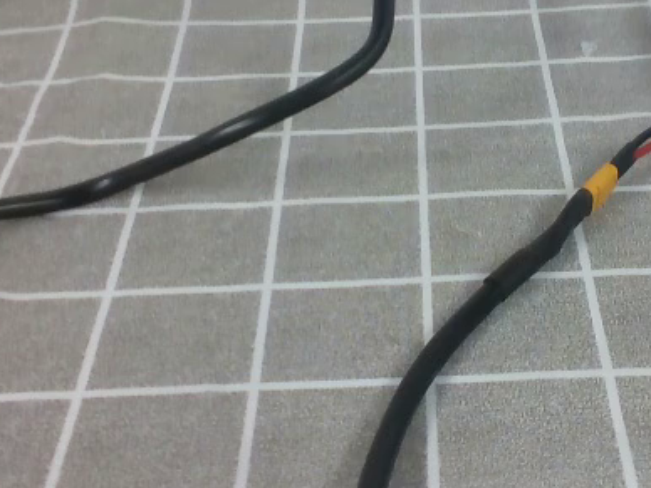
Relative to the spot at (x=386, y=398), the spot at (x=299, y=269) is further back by 41 mm.
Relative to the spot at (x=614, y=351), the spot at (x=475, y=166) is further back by 62 mm.
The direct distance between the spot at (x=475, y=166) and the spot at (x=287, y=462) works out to 123 mm.
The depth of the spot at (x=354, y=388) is 263 mm.
